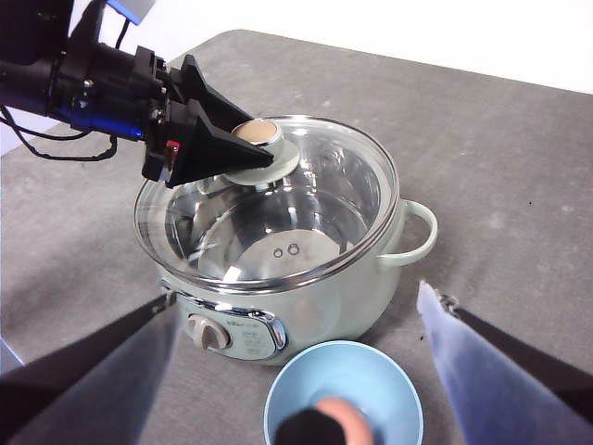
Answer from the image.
For this image, determine the depth of the spot at [94, 301].
Answer: approx. 50 cm
What's the distance from my viewpoint to the spot at [523, 412]?
Answer: approx. 9 cm
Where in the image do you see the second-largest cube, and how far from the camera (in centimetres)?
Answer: not visible
Point to an egg.
Answer: [345, 414]
At which pixel can you see a bowl, and how far away, in centimetres?
Answer: [296, 388], 36 cm
